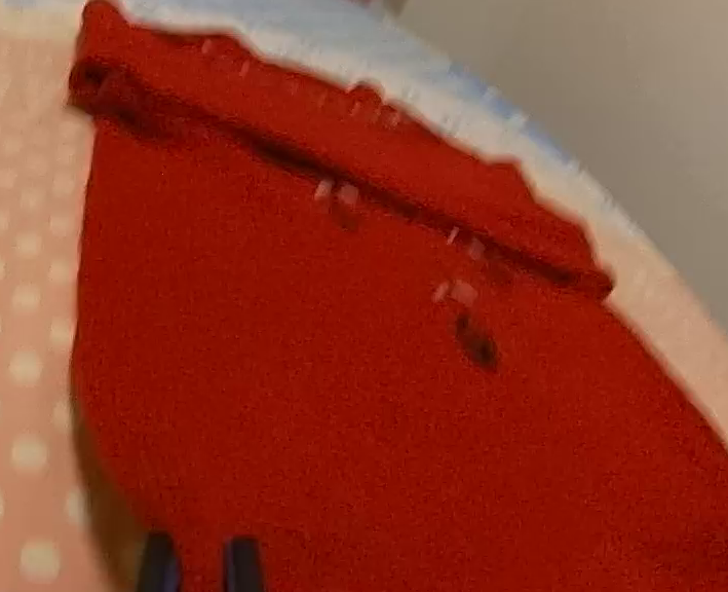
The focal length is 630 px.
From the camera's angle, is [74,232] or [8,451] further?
[74,232]

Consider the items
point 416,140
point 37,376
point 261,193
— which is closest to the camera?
point 37,376

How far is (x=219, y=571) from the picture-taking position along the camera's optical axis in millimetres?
109

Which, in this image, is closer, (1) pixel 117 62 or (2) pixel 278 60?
(1) pixel 117 62

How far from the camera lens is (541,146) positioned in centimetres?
90.9

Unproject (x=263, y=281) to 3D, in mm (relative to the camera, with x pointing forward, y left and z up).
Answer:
(234, 38, 6)

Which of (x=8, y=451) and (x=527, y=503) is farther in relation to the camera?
(x=527, y=503)

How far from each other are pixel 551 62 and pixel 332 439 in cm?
219.7

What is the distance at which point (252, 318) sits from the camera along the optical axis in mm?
212

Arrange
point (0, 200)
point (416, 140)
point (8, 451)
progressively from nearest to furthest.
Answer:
point (8, 451) → point (0, 200) → point (416, 140)

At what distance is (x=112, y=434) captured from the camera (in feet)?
0.46

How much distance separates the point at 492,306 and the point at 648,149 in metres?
1.67

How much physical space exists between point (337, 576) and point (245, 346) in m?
0.08

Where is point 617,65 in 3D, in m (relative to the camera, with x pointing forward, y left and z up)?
(1.814, -0.847, 0.744)

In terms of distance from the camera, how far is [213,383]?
0.574 ft

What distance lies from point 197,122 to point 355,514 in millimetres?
218

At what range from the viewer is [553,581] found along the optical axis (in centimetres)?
18.7

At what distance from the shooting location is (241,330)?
0.20m

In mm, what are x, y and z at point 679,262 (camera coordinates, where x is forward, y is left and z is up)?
(1595, -888, 121)

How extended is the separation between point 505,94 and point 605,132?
1.705 ft

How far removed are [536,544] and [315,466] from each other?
0.09m

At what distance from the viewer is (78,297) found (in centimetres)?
18.6

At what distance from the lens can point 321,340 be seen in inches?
8.73
